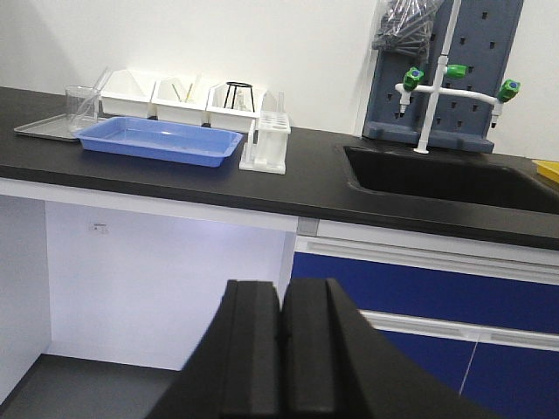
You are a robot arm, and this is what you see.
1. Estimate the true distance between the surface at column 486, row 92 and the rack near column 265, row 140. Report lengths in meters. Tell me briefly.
Looks like 0.85 metres.
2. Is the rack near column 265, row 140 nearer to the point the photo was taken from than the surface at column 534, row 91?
Yes
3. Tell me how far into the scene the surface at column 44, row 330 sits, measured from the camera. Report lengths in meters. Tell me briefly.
Depth: 1.30 metres.
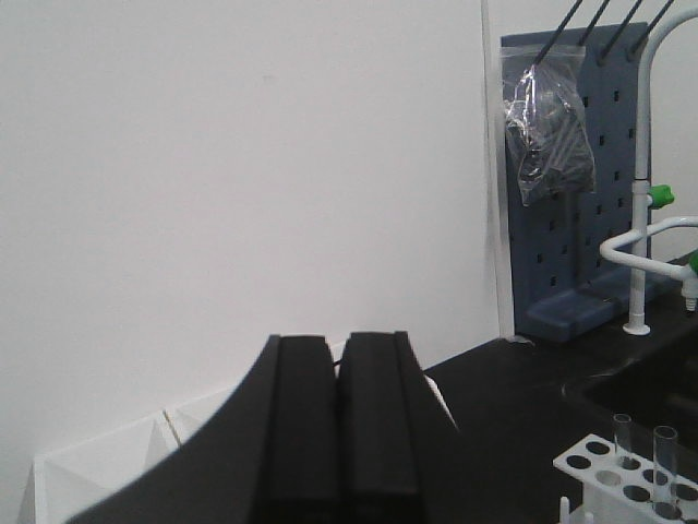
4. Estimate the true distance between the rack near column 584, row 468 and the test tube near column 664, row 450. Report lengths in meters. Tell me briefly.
Looks like 0.11 metres.
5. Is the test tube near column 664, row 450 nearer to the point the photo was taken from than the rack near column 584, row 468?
Yes
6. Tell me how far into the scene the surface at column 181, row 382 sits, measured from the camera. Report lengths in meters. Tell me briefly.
Depth: 0.74 metres.
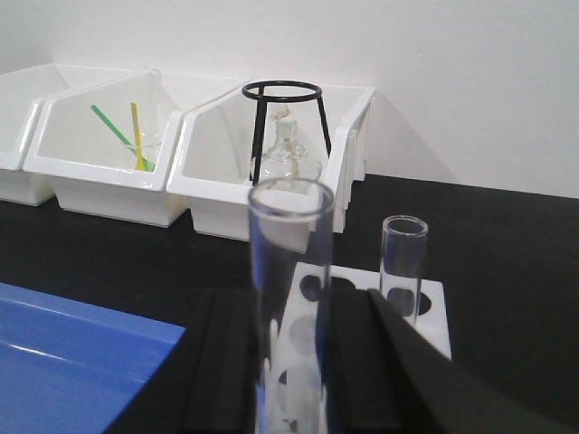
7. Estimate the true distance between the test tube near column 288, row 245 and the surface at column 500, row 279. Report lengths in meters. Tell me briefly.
Looks like 0.34 metres.
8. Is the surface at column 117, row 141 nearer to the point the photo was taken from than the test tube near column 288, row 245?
No
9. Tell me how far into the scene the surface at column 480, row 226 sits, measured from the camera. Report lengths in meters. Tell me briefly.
Depth: 0.46 metres.
